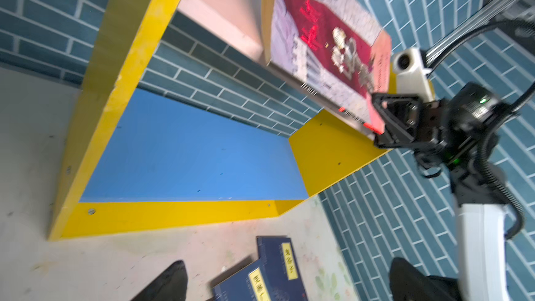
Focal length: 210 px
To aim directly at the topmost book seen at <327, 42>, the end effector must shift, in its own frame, up.
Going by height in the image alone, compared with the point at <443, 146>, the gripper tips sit lower.
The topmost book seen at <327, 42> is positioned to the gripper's right.
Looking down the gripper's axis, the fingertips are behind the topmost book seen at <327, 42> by 6.5 in.
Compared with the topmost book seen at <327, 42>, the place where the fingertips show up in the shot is lower.
